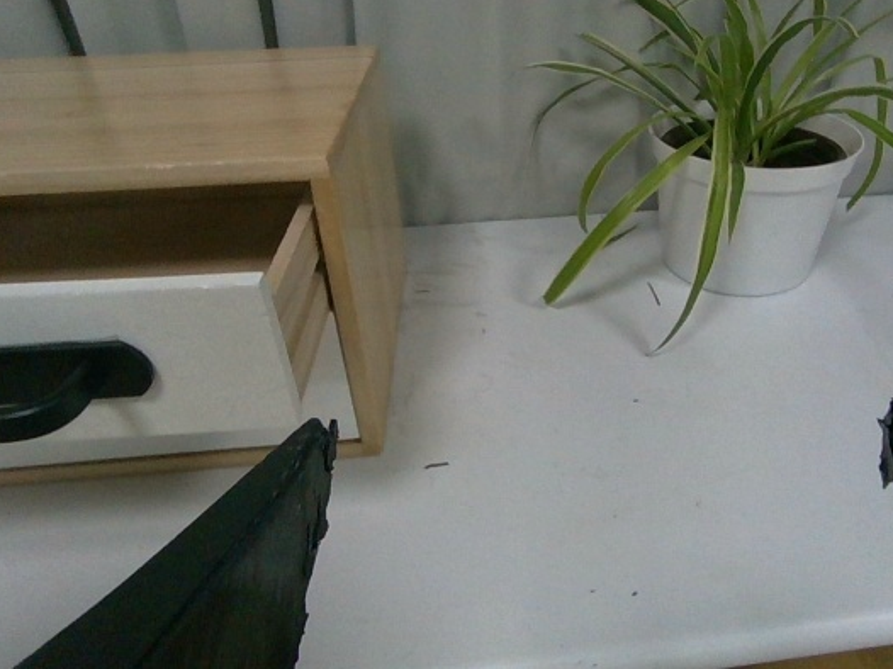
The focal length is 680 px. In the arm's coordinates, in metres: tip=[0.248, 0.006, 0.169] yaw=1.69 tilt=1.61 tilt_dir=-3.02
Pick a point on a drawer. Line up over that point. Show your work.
Drawer: at (151, 347)
Where the gripper would land: below the image
Offset right in the image ≈ -0.155 m
Offset up in the image ≈ 0.139 m
Image right, in the arm's axes = (cos(yaw), sin(yaw)) = (cos(1.69), sin(1.69)) = (-0.119, 0.993)
Image up, in the arm's axes = (-sin(yaw), cos(yaw)) = (-0.993, -0.119)
Move = offset right × image right + offset up × image up = -0.155 × (-0.119, 0.993) + 0.139 × (-0.993, -0.119) = (-0.120, -0.170) m
Target = tip + move = (0.248, 0.006) + (-0.120, -0.170) = (0.128, -0.164) m
Distance to move = √((-0.120)² + (-0.170)²) = 0.208 m
Lined up to begin with (within 0.02 m)? 0.208 ≥ 0.02, so no
